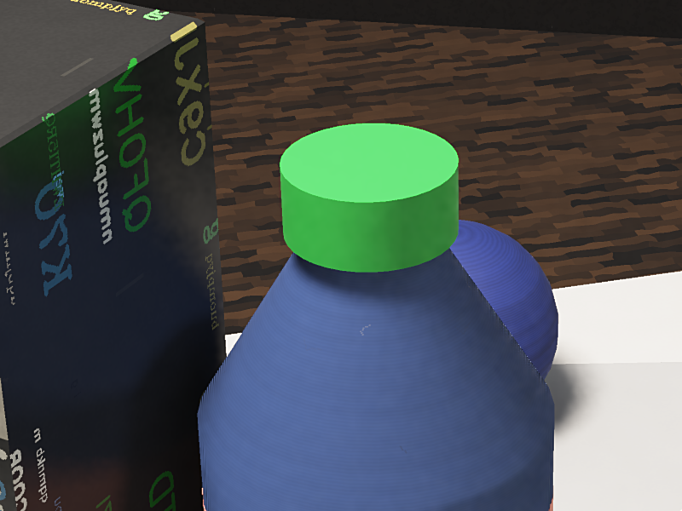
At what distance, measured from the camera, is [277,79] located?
294.1cm

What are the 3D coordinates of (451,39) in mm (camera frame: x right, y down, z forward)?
(155, -303, 3044)

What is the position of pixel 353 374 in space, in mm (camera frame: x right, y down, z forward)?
(2, 20, 362)

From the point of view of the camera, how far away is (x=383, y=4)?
10.145ft

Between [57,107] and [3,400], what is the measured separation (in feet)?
0.158

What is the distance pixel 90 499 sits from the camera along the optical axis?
380mm

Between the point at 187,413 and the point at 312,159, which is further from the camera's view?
the point at 187,413

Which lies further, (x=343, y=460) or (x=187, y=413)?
(x=187, y=413)

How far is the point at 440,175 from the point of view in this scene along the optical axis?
0.359 m

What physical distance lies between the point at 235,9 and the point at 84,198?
2810mm

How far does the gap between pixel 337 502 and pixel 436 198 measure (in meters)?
0.053

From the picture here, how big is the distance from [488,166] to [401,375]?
233.9cm

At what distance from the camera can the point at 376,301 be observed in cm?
36.2

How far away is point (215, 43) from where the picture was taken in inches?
120.32

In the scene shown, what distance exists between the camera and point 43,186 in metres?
0.347

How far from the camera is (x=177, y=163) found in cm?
38.0

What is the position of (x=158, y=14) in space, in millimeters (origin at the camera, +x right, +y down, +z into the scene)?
(-32, -42, 379)

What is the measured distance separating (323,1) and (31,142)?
278.9cm

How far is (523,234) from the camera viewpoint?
2531 millimetres
